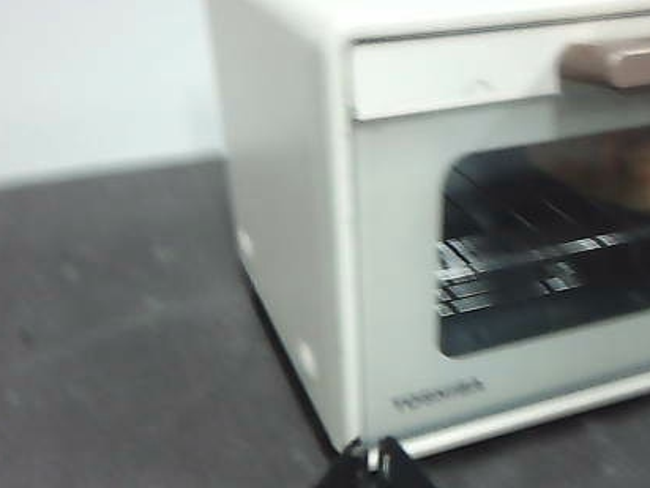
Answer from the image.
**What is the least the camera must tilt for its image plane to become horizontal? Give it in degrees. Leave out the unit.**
63

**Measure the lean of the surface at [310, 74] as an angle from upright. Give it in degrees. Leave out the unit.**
1

